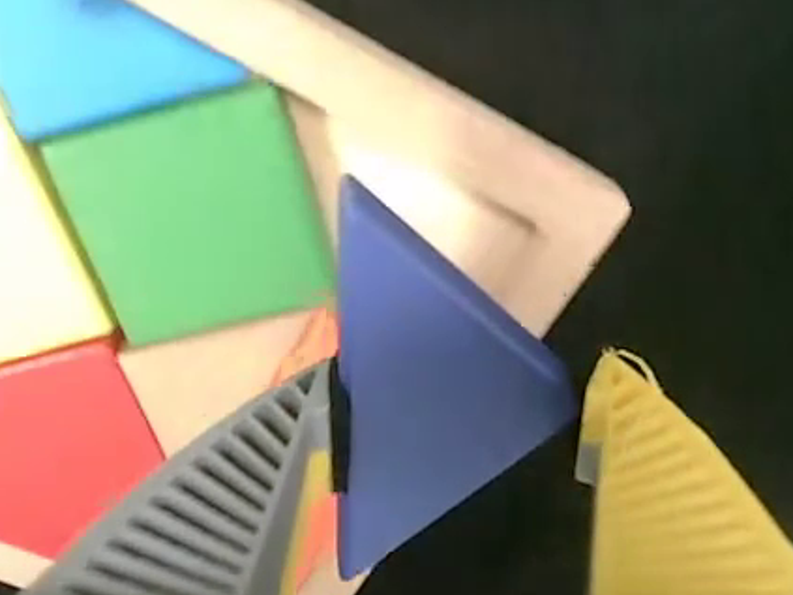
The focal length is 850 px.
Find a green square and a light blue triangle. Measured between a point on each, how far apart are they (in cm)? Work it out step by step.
Green square: at (182, 209), depth ≈ 12.8 cm
Light blue triangle: at (51, 25), depth ≈ 11.6 cm
Difference across the image ≈ 2.8 cm
Depth difference = 12.8 - 11.6 = 1.2 cm
Straight-line distance = sqrt(difference across the image^2 + depth difference^2) = sqrt(2.8^2 + 1.2^2) = 3.0 cm
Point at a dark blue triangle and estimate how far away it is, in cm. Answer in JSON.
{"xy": [426, 368], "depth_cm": 12.6}
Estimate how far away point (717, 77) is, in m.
0.126
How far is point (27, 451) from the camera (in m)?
0.148
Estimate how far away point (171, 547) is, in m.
0.090
